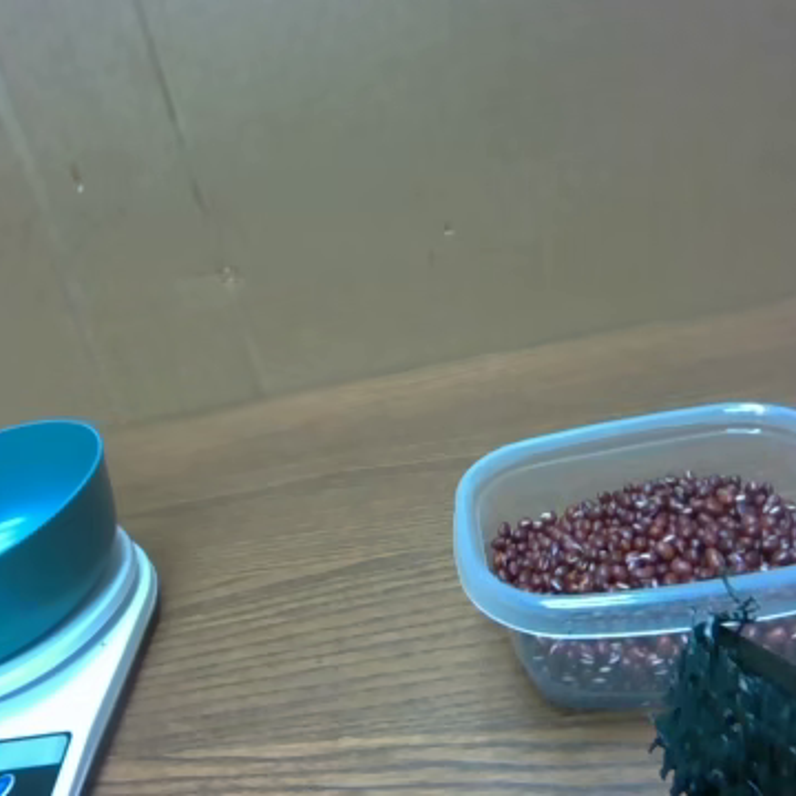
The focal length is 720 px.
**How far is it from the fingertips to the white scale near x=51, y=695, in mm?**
308 mm

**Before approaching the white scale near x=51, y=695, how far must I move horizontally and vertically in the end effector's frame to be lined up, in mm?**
138 mm left, 207 mm down

